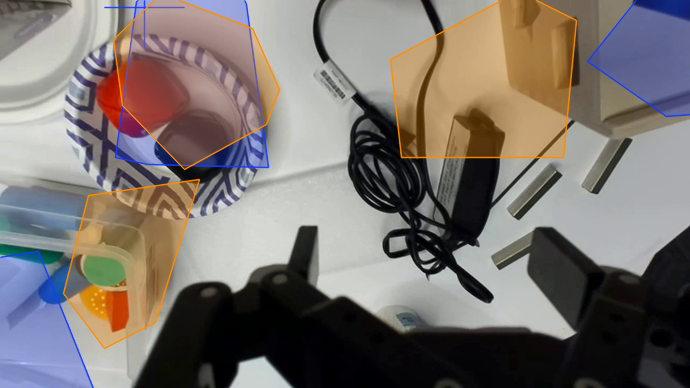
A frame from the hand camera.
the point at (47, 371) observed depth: 18.3 inches
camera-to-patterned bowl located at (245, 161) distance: 12.9 inches
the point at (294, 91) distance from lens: 13.1 inches
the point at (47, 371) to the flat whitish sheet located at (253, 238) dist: 12.2 inches
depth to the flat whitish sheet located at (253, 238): 15.7 inches
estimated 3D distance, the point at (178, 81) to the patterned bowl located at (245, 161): 3.1 inches
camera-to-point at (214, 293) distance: 4.2 inches
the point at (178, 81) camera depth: 12.2 inches
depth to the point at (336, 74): 12.9 inches
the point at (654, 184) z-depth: 15.7 inches
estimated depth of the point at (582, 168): 15.1 inches
